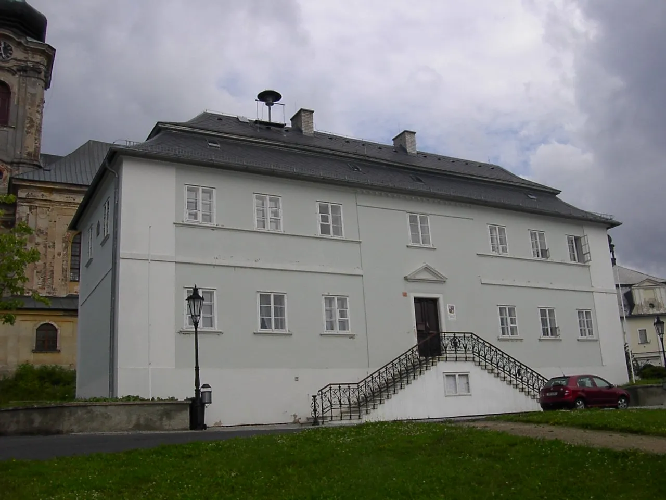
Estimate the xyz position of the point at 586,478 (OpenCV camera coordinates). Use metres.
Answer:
(3.35, 3.03, 9.58)

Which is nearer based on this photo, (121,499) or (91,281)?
(121,499)

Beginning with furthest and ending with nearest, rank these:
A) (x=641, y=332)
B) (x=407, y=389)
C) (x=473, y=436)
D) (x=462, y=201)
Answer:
1. (x=641, y=332)
2. (x=462, y=201)
3. (x=407, y=389)
4. (x=473, y=436)

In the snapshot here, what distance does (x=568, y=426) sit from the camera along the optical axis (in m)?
14.5

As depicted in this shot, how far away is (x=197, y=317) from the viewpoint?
20.2 metres

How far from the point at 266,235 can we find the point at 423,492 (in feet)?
55.1

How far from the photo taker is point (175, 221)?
2362cm

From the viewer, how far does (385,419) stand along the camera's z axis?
23875 mm

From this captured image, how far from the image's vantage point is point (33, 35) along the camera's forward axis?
56.0 meters

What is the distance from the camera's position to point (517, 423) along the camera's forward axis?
15.5 m

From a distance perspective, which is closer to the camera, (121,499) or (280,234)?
(121,499)

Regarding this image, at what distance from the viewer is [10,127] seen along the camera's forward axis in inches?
2076

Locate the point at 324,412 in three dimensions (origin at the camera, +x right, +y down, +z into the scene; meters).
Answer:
(-0.29, 5.40, 24.02)

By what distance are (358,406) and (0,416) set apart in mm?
10947

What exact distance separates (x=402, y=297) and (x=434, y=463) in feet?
55.3

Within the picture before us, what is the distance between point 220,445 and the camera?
507 inches

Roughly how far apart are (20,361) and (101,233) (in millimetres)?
19643

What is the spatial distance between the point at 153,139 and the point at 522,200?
56.4 ft

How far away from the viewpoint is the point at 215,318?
2330 centimetres

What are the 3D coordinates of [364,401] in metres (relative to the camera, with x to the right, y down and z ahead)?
(1.07, 5.07, 24.17)

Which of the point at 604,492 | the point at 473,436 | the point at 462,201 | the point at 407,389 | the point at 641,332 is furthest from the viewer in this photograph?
the point at 641,332

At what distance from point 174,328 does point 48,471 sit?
39.1 ft
